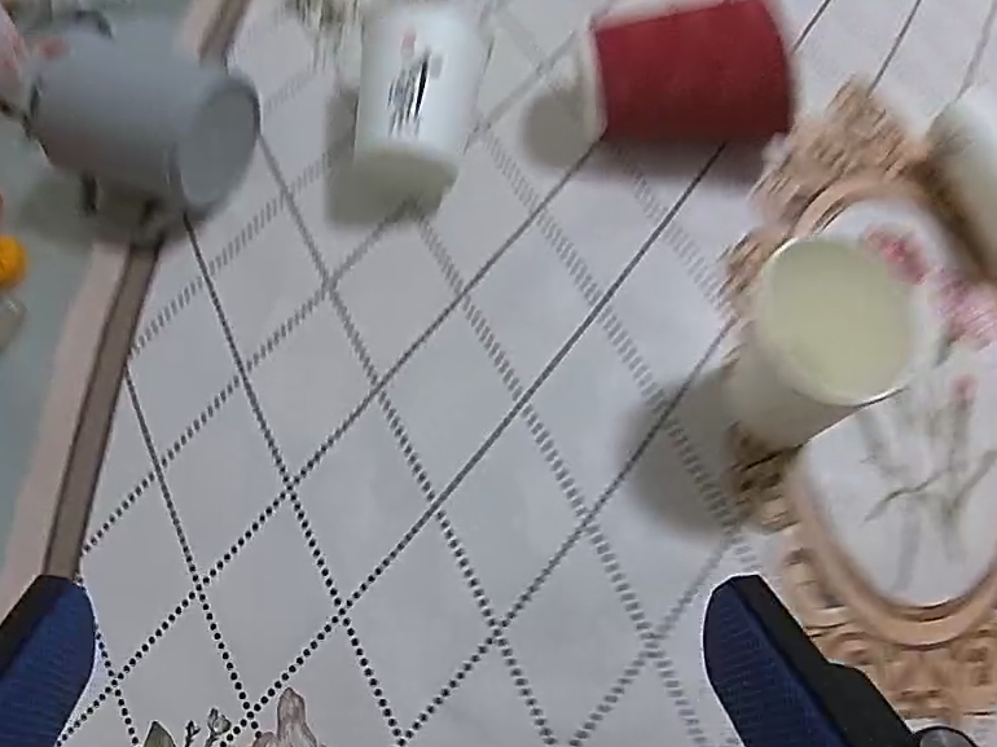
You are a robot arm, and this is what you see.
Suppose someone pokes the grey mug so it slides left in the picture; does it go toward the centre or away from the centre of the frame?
away from the centre
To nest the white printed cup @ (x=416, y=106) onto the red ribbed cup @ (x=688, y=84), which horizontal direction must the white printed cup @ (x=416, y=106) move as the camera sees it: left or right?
right
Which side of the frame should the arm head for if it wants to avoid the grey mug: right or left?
right
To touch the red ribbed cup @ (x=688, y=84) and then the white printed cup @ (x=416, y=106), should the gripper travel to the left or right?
left
